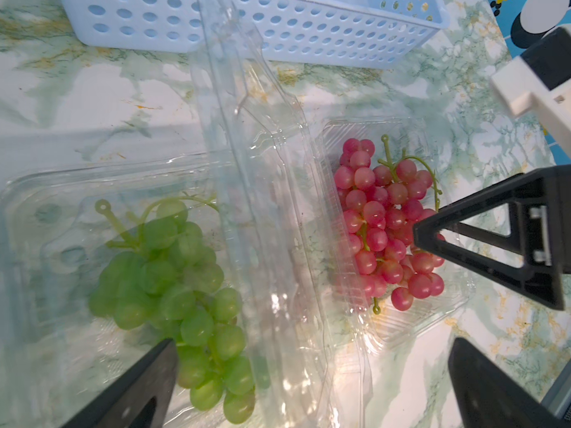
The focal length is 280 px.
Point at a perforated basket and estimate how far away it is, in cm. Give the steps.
Location: (334, 14)
Opposite edges: (67, 15), (447, 15)
Size in the image = 447 - 67 = 380 px
Physical size ≈ 32.8 cm
Depth = focal length · physical size / size in the image = 280 · 32.8 / 380 = 24.2 cm
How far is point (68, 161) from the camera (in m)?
0.182
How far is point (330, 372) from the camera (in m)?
0.228
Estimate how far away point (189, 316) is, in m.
0.164
